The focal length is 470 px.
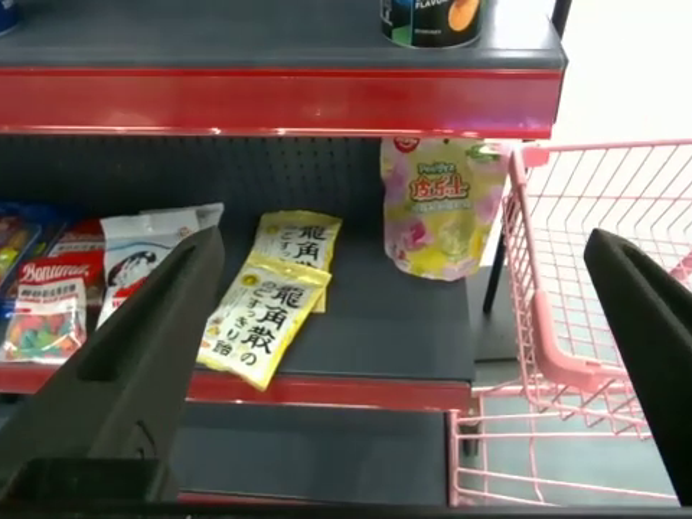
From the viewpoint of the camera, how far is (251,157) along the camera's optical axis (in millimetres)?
726

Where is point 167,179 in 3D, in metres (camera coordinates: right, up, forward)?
(-0.283, 0.127, 0.773)

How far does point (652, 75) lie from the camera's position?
86.45 inches

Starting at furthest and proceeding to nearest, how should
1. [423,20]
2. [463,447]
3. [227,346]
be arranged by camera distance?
[463,447]
[227,346]
[423,20]

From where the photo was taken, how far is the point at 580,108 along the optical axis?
206.0 centimetres

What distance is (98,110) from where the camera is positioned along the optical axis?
0.32m

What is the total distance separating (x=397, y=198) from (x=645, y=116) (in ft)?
6.23

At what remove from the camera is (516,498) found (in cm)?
95.4

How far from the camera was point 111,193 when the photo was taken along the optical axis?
31.76 inches

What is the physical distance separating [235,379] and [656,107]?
2.24 meters

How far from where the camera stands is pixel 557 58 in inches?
10.58

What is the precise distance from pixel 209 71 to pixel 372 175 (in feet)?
1.46

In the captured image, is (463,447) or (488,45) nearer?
(488,45)

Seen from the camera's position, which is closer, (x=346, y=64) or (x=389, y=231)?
(x=346, y=64)

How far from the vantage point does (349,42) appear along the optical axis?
0.950ft

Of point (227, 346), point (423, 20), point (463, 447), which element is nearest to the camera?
point (423, 20)

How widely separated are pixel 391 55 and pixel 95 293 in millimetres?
582

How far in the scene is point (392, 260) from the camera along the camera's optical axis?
72.5 centimetres

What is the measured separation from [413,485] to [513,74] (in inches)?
32.19

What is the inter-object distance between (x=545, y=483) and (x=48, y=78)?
1055 millimetres

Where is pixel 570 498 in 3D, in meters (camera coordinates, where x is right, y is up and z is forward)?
(0.460, -0.490, 0.950)

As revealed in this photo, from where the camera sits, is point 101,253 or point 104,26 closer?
point 104,26

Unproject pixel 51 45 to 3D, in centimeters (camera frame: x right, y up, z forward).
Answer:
(-18.8, 13.7, 31.2)
